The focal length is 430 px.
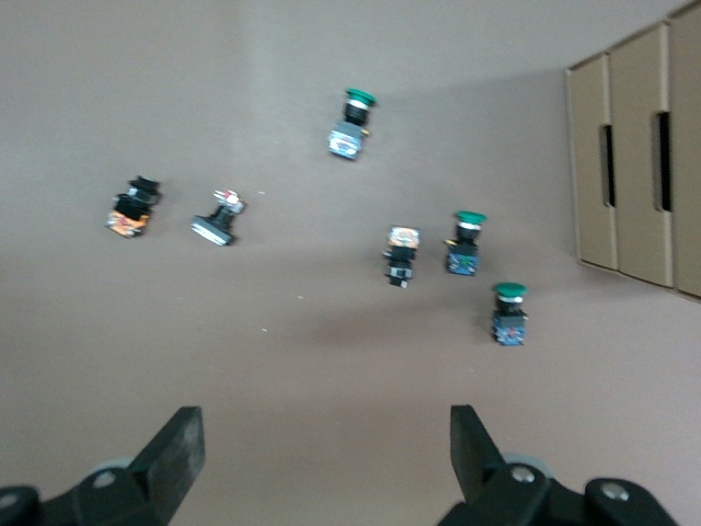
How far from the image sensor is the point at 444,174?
0.54 m

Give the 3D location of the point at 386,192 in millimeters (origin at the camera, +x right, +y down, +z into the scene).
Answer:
(42, -93, 543)

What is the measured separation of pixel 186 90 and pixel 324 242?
255 millimetres

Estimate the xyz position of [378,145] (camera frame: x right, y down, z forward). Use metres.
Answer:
(0.031, -0.150, 0.533)

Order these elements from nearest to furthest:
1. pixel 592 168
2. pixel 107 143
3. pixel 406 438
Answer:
1. pixel 592 168
2. pixel 107 143
3. pixel 406 438

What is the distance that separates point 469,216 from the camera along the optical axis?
0.53 metres

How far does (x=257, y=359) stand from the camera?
58.4 centimetres

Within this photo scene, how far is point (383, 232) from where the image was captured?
552 mm

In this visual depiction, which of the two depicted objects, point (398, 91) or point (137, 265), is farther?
point (137, 265)

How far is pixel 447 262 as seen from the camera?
21.96 inches

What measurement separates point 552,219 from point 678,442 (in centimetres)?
38.0

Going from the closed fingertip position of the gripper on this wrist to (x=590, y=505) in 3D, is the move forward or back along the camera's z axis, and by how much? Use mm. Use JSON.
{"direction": "back", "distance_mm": 69}

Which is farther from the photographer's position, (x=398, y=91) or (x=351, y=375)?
(x=351, y=375)

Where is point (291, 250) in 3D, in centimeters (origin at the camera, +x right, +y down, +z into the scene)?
(-8.1, -1.9, 55.7)

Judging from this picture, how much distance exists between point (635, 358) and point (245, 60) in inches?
25.56

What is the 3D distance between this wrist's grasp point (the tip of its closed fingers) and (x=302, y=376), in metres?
0.44

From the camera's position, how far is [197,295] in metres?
0.57

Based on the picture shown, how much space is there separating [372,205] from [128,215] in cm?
30.5

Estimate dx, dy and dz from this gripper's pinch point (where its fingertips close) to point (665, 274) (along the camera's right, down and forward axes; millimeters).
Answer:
(305, -51, 232)

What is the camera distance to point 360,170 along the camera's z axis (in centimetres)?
53.8

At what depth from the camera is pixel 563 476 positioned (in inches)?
24.15

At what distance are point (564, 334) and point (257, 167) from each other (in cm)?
46.6

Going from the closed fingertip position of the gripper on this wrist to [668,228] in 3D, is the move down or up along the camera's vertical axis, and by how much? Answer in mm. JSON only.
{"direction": "up", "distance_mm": 93}

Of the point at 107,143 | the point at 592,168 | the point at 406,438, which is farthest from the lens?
the point at 406,438

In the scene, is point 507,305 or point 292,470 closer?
point 507,305

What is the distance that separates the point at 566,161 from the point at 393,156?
8.66 inches

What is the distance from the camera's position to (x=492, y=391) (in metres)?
0.59
